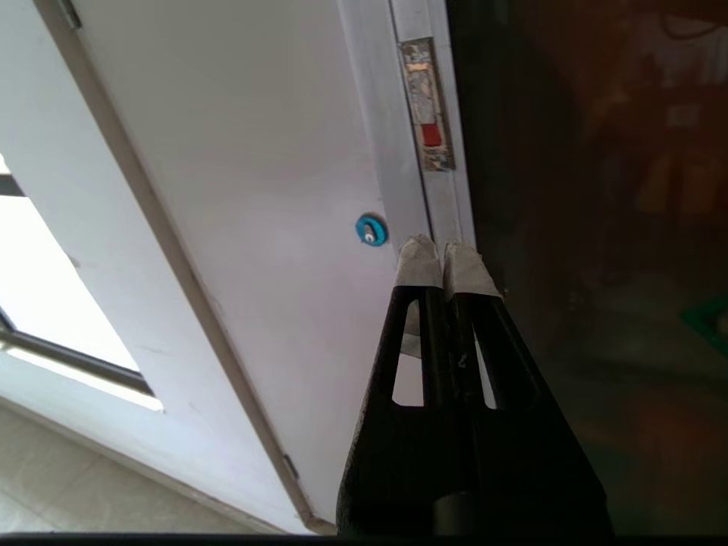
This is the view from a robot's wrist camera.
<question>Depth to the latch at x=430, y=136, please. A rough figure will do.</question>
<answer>Estimated at 12 in.</answer>
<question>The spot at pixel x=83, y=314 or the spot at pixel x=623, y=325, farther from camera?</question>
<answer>I think the spot at pixel x=83, y=314.</answer>
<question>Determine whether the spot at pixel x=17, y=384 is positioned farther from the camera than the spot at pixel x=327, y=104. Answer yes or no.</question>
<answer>yes</answer>
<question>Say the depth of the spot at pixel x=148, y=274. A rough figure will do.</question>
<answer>The depth is 41 in.</answer>
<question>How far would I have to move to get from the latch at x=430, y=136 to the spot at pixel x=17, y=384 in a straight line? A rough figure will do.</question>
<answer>roughly 103 in</answer>
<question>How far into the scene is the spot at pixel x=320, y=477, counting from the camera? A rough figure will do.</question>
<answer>Looks like 50 in.</answer>
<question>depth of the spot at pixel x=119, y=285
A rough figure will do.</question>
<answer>46 in from the camera.</answer>
